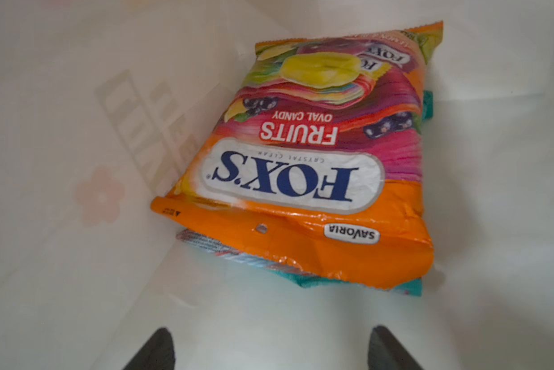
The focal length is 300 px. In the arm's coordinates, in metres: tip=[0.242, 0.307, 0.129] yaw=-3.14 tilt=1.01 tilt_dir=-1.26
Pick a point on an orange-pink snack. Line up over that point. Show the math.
Orange-pink snack: pixel (312, 164)
Going straight down, the gripper lands at: (350, 341)
Gap right in the image: about 0.003 m
Gap up in the image: about 0.081 m
Image right, in the arm's axes = (cos(yaw), sin(yaw)) = (cos(-3.14), sin(-3.14)) = (-1.000, -0.002)
Image up, in the arm's axes = (-sin(yaw), cos(yaw)) = (0.002, -1.000)
Move = gap right * image right + gap up * image up = 0.003 * (-1.000, -0.002) + 0.081 * (0.002, -1.000) = (-0.003, -0.081) m
Goal = tip + move = (0.242, 0.307) + (-0.003, -0.081) = (0.239, 0.226) m
Distance to move = sqrt((-0.003)^2 + (-0.081)^2) = 0.081 m
Lined up before the move (within 0.02 m)? 0.081 >= 0.02, so no
